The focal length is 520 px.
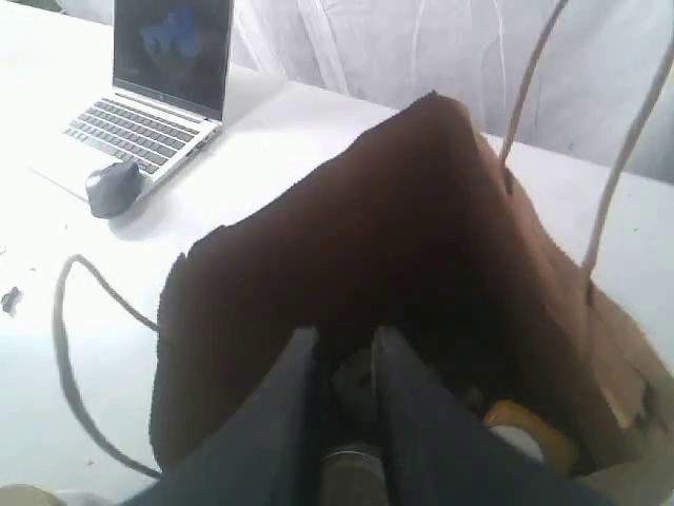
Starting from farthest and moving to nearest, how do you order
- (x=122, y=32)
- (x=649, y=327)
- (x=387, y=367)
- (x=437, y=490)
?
(x=122, y=32) → (x=649, y=327) → (x=387, y=367) → (x=437, y=490)

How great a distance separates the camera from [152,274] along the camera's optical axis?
2.023 feet

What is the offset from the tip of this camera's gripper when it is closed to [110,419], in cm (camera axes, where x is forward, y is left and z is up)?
(38.3, 21.7, -15.0)

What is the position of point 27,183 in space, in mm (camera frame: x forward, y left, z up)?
(791, 465, 68)

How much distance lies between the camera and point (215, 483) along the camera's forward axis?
0.06 m

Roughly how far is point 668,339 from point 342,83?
2.294 ft

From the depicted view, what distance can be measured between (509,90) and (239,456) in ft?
2.40

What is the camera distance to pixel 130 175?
0.70 m

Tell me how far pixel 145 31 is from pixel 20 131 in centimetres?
29.1

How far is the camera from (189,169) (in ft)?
2.41

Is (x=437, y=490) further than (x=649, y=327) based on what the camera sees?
No

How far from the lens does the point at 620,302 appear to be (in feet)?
1.56

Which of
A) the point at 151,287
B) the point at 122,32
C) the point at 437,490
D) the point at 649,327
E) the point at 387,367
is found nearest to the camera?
the point at 437,490

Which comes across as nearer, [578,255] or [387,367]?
[387,367]

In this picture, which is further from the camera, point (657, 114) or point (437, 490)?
point (657, 114)

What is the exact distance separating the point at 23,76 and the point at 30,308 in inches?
23.93

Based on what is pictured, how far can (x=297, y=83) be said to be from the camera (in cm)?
82.1

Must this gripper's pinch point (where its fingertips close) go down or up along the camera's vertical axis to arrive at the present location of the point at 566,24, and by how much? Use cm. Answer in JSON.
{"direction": "up", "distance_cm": 26.6}

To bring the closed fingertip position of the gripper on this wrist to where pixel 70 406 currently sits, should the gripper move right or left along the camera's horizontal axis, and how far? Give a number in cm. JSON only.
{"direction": "left", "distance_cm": 26.3}

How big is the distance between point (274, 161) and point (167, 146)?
18.0cm

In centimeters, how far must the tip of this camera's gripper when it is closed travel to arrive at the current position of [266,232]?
17.9

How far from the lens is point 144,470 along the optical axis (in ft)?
1.52

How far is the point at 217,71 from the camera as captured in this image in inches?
30.08

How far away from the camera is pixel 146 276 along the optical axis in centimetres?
61.6

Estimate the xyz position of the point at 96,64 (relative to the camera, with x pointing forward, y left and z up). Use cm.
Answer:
(99.0, 45.3, 31.0)

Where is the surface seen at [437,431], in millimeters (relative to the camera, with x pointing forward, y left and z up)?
(76, -15, -30)

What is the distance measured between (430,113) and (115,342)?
434 mm
